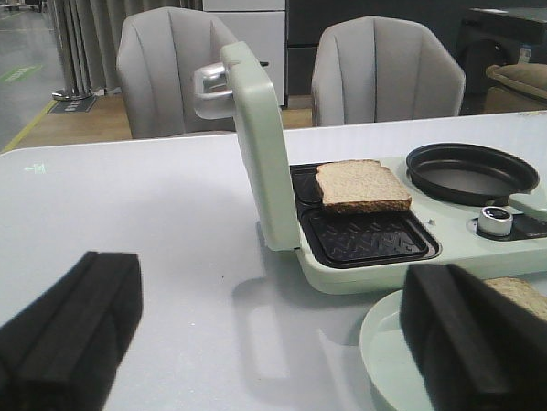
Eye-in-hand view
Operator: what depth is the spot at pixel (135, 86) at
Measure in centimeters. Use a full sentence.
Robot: From the viewpoint of this photo, the spot at pixel (135, 86) is 156.9 centimeters away.
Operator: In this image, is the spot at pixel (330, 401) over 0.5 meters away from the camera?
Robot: no
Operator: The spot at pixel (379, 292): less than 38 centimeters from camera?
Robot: no
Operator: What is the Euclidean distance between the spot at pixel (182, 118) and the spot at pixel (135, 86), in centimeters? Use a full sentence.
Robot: The distance separating the spot at pixel (182, 118) and the spot at pixel (135, 86) is roughly 25.3 centimeters.
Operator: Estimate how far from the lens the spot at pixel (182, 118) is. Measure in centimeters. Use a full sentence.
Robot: Relative to the camera, the spot at pixel (182, 118) sits at a depth of 177.9 centimeters.
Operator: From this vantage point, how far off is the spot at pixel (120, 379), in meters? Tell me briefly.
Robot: The depth of the spot at pixel (120, 379) is 0.409 meters.
